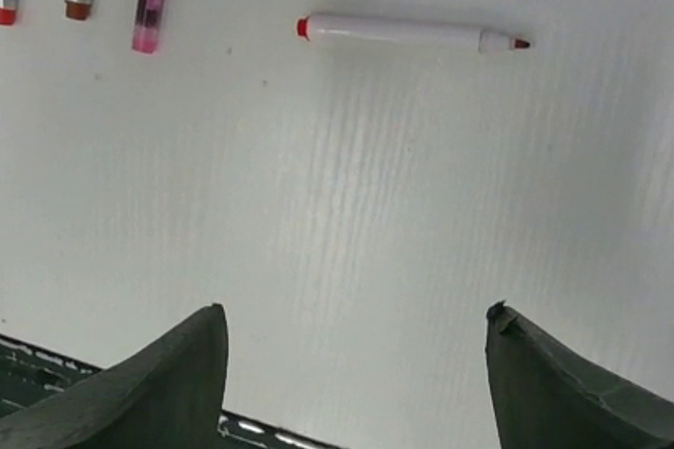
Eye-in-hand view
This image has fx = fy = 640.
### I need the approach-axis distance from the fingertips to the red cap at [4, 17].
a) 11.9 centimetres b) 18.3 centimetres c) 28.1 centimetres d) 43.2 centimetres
b

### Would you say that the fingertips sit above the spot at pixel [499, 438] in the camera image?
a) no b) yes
b

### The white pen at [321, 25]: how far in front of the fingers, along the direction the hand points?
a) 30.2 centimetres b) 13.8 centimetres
b

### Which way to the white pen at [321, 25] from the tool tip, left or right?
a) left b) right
a

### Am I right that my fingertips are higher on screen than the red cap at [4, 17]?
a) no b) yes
a

